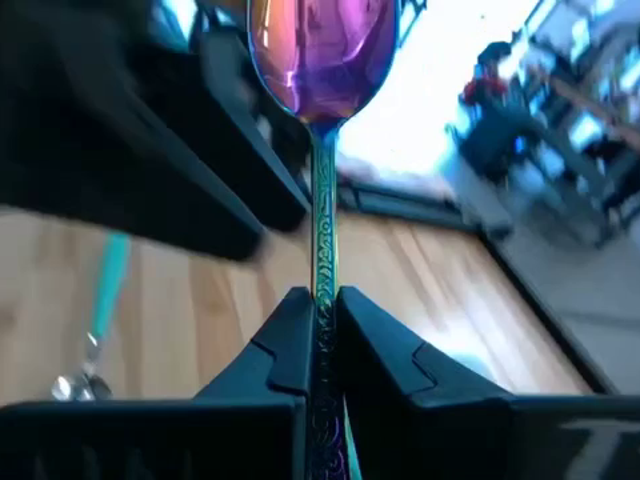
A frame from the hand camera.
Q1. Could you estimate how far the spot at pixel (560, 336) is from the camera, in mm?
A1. It's roughly 612 millimeters from the lens.

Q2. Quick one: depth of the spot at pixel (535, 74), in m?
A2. It's 3.971 meters away.

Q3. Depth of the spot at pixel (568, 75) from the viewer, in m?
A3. Roughly 3.863 meters from the viewpoint.

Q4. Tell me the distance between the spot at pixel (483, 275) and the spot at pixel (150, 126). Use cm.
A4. The distance is about 63.2 centimeters.

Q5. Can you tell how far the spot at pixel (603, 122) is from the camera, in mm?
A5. The depth is 3611 millimeters.

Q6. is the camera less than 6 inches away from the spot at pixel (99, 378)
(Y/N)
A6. N

